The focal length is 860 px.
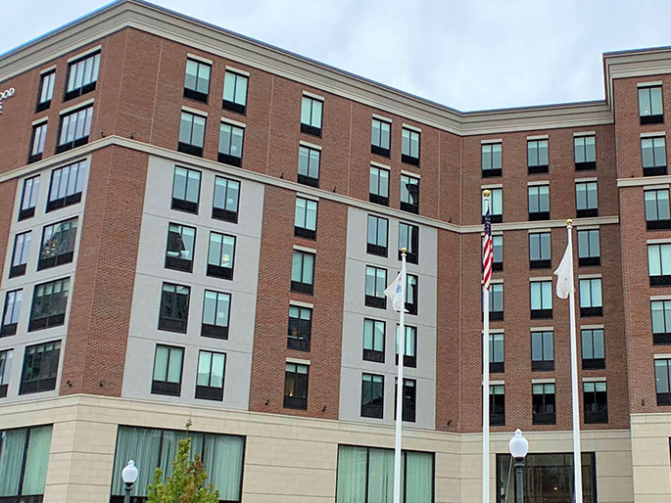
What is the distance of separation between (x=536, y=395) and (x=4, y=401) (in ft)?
86.3

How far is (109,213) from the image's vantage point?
4134 cm

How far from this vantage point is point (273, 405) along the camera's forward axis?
42.7 meters

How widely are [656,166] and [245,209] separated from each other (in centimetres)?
2155

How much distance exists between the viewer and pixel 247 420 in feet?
137

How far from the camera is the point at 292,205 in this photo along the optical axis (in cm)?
4645

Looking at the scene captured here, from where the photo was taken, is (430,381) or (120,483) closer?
(120,483)

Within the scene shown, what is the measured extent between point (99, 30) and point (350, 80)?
43.1ft

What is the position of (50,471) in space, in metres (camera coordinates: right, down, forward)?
(-11.87, 9.31, 37.83)

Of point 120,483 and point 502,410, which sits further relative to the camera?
point 502,410

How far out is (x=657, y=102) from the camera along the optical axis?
45116 millimetres

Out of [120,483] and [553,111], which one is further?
[553,111]

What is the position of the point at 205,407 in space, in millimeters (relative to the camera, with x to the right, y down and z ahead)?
(-5986, 7325, 41119)

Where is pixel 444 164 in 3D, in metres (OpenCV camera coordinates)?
(6.57, -5.19, 51.67)

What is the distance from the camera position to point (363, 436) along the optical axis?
44316 mm

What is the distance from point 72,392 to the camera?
3855 cm

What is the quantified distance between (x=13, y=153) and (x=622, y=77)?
32.3 metres

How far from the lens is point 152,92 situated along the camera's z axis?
44258 millimetres

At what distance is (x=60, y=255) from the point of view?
139 ft

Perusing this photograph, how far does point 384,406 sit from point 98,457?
1468 centimetres

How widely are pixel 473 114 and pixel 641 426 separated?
22014 mm
